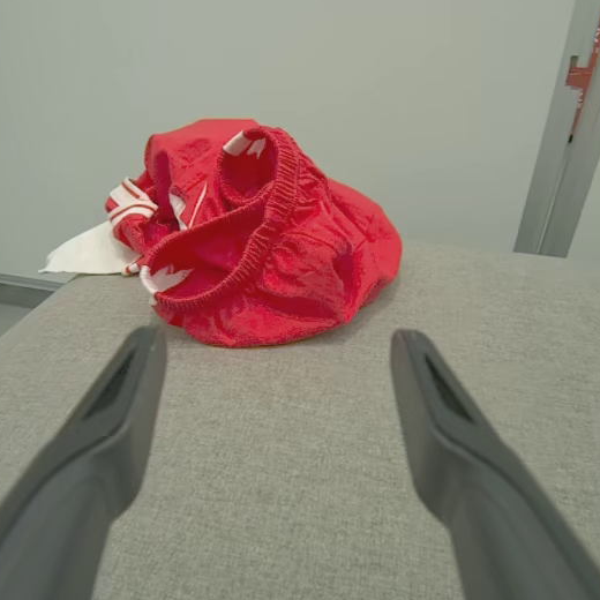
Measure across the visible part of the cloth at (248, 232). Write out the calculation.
Real size ≈ 13.5 cm
Edges: (175, 324), (308, 158)
Size in pixels = √((308 − 175)² + (324 − 158)²) = 213 px
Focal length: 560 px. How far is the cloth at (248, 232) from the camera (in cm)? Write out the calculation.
Distance = focal length × real size / size in pixels = 560 × 13.5 / 213 = 35.5 cm
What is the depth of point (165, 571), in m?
0.225
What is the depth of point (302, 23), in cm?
72.5
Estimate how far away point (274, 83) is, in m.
0.770
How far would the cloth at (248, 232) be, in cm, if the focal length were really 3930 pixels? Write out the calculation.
Distance = focal length × real size / size in pixels = 3930 × 13.5 / 213 = 249.1 cm
